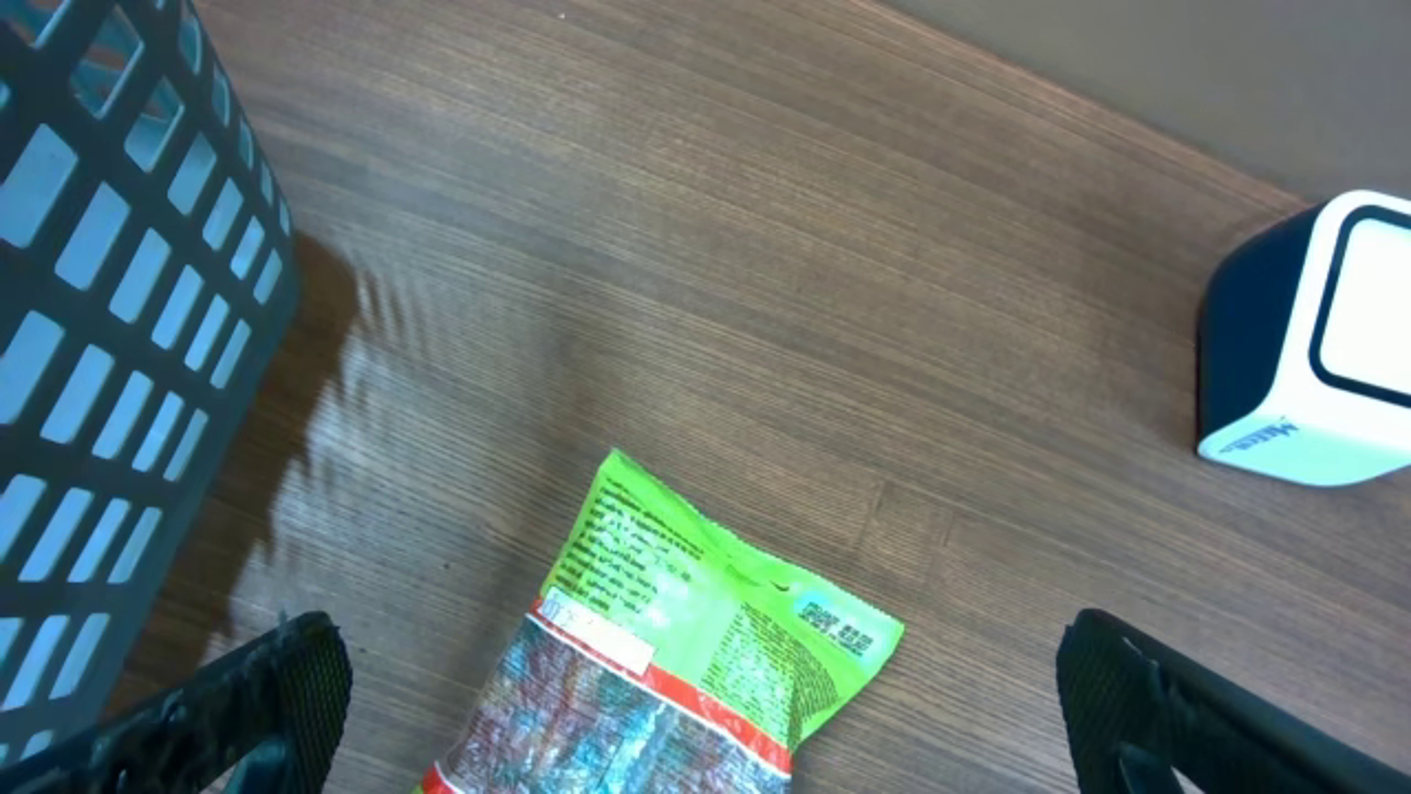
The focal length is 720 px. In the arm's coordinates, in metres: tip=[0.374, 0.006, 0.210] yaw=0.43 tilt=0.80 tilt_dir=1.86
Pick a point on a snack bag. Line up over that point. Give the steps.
Snack bag: pixel (686, 660)
Where the gripper would land: (630, 648)
Gap right in the picture: about 0.021 m
Gap up in the picture: about -0.004 m
Picture right, in the arm's axes = (cos(yaw), sin(yaw)) = (cos(0.43), sin(0.43)) = (0.909, 0.417)
Picture up, in the arm's axes = (-sin(yaw), cos(yaw)) = (-0.417, 0.909)
Move = gap right * picture right + gap up * picture up = 0.021 * (0.909, 0.417) + (-0.004) * (-0.417, 0.909) = (0.021, 0.005) m
New position = tip + move = (0.374, 0.006) + (0.021, 0.005) = (0.395, 0.011) m
Length of the move = sqrt(0.021^2 + 0.005^2) = 0.022 m
Lined up before moving (within 0.02 m)? 0.022 >= 0.02, so no
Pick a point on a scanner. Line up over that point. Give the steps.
Scanner: pixel (1312, 342)
Where the gripper would land: (630, 648)
Gap right in the picture: about 0.302 m
Gap up in the picture: about 0.132 m
Picture right, in the arm's axes = (cos(yaw), sin(yaw)) = (cos(0.43), sin(0.43)) = (0.909, 0.417)
Picture up, in the arm's axes = (-sin(yaw), cos(yaw)) = (-0.417, 0.909)
Move = gap right * picture right + gap up * picture up = 0.302 * (0.909, 0.417) + 0.132 * (-0.417, 0.909) = (0.219, 0.246) m
New position = tip + move = (0.374, 0.006) + (0.219, 0.246) = (0.593, 0.252) m
Length of the move = sqrt(0.219^2 + 0.246^2) = 0.329 m
Lined up before moving (within 0.02 m)? 0.329 >= 0.02, so no
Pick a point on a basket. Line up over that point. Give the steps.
Basket: pixel (111, 331)
Where the gripper would land: (630, 648)
Gap right in the picture: about -0.150 m
Gap up in the picture: about 0.081 m
Picture right, in the arm's axes = (cos(yaw), sin(yaw)) = (cos(0.43), sin(0.43)) = (0.909, 0.417)
Picture up, in the arm's axes = (-sin(yaw), cos(yaw)) = (-0.417, 0.909)
Move = gap right * picture right + gap up * picture up = -0.150 * (0.909, 0.417) + 0.081 * (-0.417, 0.909) = (-0.170, 0.011) m
New position = tip + move = (0.374, 0.006) + (-0.170, 0.011) = (0.204, 0.017) m
Length of the move = sqrt((-0.170)^2 + 0.011^2) = 0.170 m
Lined up before moving (within 0.02 m)? 0.170 >= 0.02, so no
